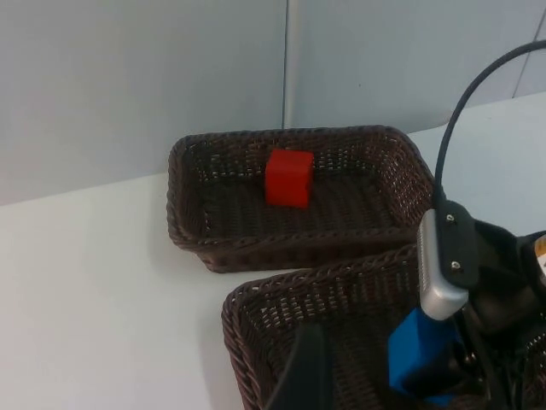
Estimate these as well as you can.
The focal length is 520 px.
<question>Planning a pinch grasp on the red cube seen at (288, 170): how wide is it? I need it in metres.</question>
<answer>approximately 0.053 metres</answer>
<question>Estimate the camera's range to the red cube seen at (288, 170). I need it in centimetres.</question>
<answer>approximately 59.0 centimetres</answer>
